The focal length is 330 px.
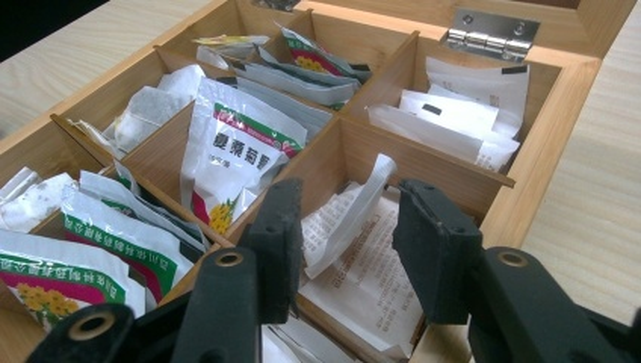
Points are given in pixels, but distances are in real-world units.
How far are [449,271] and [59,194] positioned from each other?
0.529 ft

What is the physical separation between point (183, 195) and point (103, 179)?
0.045m

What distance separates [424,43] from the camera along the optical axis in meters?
0.167

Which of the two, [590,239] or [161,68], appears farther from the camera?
[161,68]

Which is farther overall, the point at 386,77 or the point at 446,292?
the point at 386,77

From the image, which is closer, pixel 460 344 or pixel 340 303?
pixel 460 344

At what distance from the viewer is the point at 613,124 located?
0.205 meters

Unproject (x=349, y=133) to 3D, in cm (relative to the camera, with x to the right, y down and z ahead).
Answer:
(1.3, -2.1, 14.2)

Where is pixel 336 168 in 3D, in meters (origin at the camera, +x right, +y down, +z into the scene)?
(0.008, -0.006, 0.155)

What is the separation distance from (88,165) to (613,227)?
292mm

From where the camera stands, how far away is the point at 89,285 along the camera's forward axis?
0.389ft

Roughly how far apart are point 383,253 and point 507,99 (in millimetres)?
98

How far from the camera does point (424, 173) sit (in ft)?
0.433

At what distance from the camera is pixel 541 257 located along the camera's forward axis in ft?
0.541

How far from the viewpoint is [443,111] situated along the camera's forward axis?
165 mm

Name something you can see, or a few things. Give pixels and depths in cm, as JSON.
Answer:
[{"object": "white sachet", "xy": [348, 217], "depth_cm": 11.0}]

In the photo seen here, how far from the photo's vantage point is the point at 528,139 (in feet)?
0.384

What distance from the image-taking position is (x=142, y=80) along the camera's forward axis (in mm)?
201
